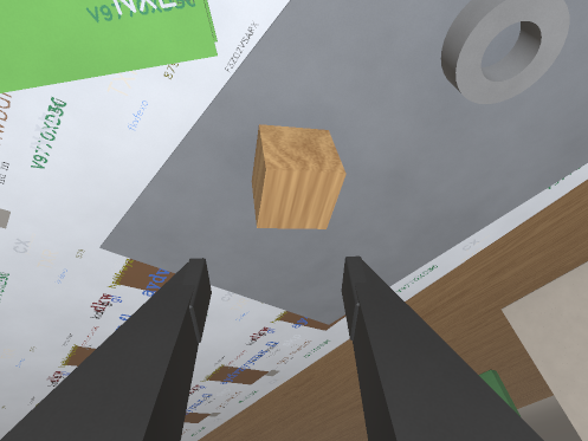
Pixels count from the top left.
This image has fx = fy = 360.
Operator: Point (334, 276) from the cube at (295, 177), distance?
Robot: 18.2 cm
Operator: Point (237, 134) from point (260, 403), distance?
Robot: 269.9 cm
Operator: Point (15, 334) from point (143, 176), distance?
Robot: 24.6 cm
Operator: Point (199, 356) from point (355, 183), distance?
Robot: 30.7 cm
